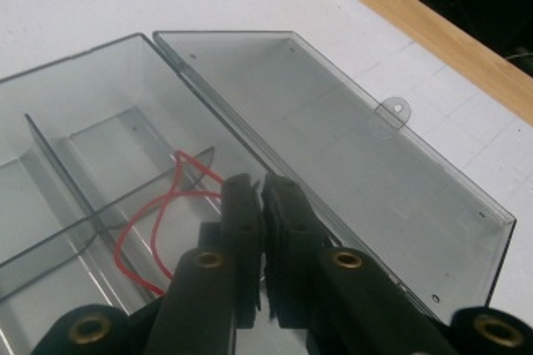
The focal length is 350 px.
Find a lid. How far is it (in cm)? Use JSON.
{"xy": [405, 211], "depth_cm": 18.9}
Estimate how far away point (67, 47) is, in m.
0.212
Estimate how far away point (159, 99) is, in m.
0.179
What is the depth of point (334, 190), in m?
0.190
